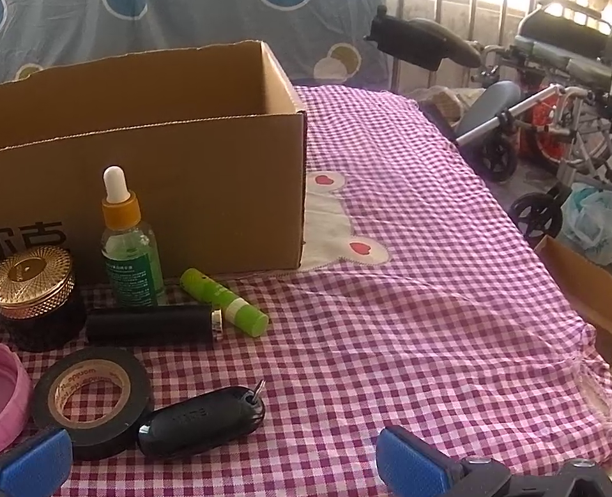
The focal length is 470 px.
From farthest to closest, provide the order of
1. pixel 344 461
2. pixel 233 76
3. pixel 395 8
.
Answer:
pixel 395 8 > pixel 233 76 > pixel 344 461

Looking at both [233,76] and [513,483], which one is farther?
[233,76]

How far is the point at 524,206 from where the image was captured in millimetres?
1130

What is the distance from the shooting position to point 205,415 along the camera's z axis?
0.203 m

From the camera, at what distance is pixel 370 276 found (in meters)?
0.302

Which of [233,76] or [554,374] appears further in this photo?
[233,76]

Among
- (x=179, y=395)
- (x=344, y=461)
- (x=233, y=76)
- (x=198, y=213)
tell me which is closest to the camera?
(x=344, y=461)

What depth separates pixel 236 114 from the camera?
44.1 cm

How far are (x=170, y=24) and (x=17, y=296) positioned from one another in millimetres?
1463

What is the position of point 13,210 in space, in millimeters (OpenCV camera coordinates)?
(-174, -28, 249)

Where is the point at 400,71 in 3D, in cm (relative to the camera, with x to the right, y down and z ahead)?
(36.9, -66.2, 168.3)

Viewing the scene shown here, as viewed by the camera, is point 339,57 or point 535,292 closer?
point 535,292

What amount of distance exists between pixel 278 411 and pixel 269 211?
0.117 meters

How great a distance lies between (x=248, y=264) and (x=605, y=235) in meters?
1.143

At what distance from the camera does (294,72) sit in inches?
62.74

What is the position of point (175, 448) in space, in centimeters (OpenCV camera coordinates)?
(-5.6, 8.8, 19.3)

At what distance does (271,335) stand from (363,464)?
93 millimetres

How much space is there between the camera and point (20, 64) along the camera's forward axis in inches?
54.48

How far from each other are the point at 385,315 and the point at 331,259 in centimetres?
5.9

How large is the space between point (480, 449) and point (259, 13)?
154.6 centimetres

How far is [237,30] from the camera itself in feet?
4.859

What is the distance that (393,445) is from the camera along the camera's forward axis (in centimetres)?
11.8

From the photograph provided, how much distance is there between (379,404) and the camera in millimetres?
230
